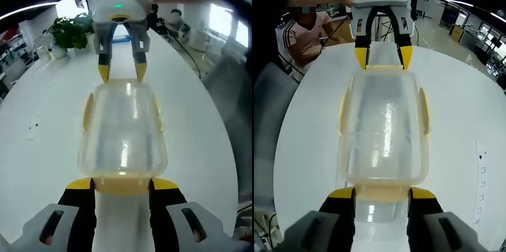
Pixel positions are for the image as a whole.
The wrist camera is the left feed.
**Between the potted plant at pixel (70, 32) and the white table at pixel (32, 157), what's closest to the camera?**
white table

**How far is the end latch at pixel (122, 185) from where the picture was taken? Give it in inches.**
4.2

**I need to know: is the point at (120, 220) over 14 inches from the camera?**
No

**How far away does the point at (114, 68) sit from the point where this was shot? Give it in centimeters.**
41.6

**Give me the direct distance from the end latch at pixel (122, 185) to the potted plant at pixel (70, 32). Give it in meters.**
0.699

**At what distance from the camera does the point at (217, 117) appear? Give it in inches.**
10.6

